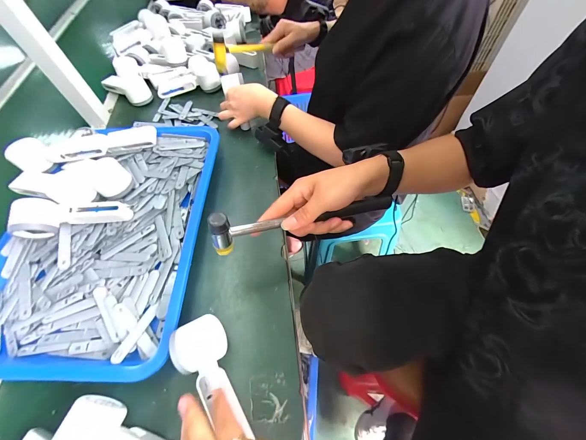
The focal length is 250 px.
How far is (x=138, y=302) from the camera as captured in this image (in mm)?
382

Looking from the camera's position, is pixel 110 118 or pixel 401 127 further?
pixel 110 118

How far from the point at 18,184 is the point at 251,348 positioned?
51.1cm

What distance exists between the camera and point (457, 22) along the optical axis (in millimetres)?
321

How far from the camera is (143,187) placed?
0.481m

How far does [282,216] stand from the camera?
0.328m

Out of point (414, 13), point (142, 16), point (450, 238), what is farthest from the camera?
point (450, 238)

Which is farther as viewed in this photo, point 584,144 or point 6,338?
point 6,338

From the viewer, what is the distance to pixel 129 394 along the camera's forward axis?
1.074 ft

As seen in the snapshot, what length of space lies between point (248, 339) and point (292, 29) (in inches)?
25.93

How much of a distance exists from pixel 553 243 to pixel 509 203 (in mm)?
71

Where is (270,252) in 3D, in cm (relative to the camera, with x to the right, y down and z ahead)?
(-3.8, 5.5, 43.2)

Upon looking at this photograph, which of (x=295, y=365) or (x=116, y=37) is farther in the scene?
(x=116, y=37)

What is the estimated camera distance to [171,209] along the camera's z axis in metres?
0.466

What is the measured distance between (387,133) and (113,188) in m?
0.496

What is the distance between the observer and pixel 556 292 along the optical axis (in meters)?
0.247

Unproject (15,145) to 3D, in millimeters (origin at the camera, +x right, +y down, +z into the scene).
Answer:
(-519, -139, 475)

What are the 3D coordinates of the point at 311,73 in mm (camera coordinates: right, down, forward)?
(93, -730, 1265)

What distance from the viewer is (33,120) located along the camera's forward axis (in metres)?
1.242

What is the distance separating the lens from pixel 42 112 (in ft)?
4.062

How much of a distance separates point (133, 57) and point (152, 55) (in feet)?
0.174

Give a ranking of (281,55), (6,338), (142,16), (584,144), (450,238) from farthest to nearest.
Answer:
(450,238)
(142,16)
(281,55)
(6,338)
(584,144)

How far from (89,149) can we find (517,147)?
0.684m
